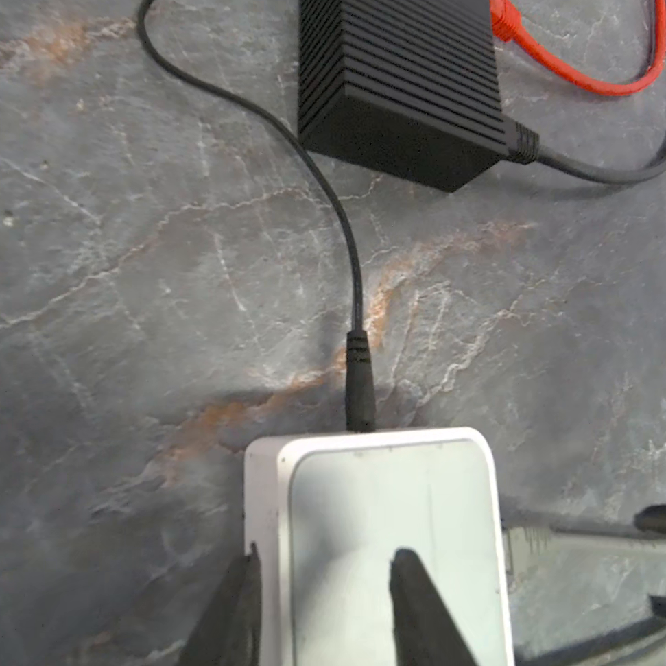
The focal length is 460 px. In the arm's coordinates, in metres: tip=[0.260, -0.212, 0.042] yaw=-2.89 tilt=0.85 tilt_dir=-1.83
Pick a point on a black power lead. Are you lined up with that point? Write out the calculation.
Black power lead: at (360, 398)
Going straight down, the gripper lands at: (293, 577)
Gap right in the image ≈ 0.024 m
Gap up in the image ≈ 0.038 m
Image right, in the arm's axes = (cos(yaw), sin(yaw)) = (cos(-2.89), sin(-2.89)) = (-0.969, -0.249)
Image up, in the arm's axes = (-sin(yaw), cos(yaw)) = (0.249, -0.969)
Move = gap right · image right + gap up · image up = 0.024 · (-0.969, -0.249) + 0.038 · (0.249, -0.969) = (-0.014, -0.043) m
New position = tip + move = (0.260, -0.212) + (-0.014, -0.043) = (0.246, -0.255) m
Distance to move = √((-0.014)² + (-0.043)²) = 0.045 m
Lined up (within 0.02 m)? 0.045 ≥ 0.02, so no
